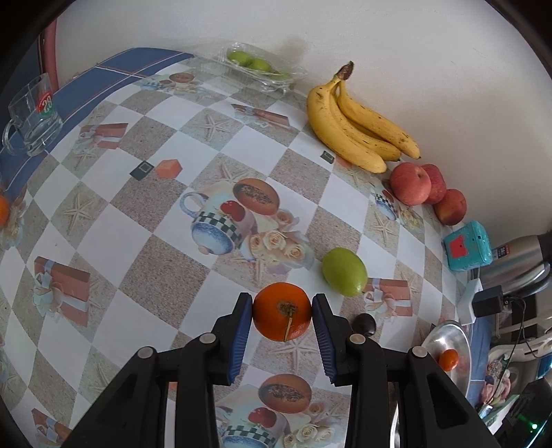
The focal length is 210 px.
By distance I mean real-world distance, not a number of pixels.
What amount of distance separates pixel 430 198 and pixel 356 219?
20.5 centimetres

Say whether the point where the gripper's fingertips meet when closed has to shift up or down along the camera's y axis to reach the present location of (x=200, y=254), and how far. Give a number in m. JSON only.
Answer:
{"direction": "up", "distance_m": 0.024}

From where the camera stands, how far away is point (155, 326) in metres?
0.144

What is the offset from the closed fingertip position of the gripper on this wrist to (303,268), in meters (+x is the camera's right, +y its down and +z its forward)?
(0.024, -0.009, 0.078)

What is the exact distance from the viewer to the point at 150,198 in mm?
181

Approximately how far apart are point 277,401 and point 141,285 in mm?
158

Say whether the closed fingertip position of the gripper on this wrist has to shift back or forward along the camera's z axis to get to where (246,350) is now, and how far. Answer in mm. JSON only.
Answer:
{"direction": "forward", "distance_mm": 32}

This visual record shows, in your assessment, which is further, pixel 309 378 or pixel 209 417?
pixel 309 378

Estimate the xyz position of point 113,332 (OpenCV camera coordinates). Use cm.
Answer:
(-14.2, 7.6, 12.7)

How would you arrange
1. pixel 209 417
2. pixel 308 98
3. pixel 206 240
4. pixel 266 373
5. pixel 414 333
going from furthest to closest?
pixel 308 98
pixel 414 333
pixel 206 240
pixel 266 373
pixel 209 417

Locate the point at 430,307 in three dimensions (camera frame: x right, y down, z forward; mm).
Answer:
(230, 99, 252)

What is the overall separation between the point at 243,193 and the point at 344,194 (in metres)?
0.131

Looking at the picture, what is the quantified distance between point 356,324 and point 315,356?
0.052 meters

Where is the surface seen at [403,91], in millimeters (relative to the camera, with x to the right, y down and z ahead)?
(230, -281, 269)

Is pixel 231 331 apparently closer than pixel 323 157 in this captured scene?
Yes

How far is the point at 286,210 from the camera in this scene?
226 mm

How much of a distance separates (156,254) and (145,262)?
0.041 feet

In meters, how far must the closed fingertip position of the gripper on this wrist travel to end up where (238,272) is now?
0.068

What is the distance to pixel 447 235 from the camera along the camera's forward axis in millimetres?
323

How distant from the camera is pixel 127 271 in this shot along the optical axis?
15.1cm

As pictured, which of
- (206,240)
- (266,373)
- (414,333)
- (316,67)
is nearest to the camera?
(266,373)

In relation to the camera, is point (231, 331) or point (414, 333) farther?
point (414, 333)

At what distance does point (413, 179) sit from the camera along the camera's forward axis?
0.883 ft

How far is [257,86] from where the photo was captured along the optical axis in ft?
1.028

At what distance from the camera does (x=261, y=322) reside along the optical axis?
0.367ft

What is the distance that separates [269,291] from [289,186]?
153mm

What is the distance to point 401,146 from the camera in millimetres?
294
